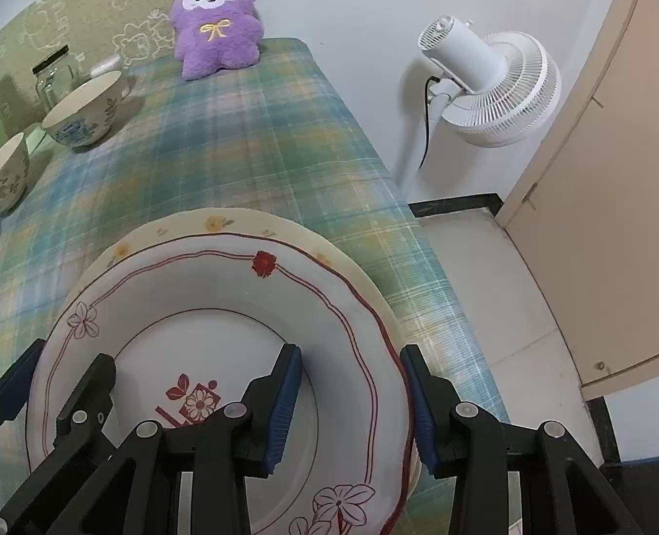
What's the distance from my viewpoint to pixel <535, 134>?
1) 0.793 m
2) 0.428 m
1
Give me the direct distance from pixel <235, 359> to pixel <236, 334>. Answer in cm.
1.2 cm
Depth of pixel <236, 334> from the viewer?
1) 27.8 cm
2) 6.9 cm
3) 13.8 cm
3
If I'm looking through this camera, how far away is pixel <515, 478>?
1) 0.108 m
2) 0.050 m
1
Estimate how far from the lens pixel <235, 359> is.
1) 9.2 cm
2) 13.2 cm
2
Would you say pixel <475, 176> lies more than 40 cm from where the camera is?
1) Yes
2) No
1
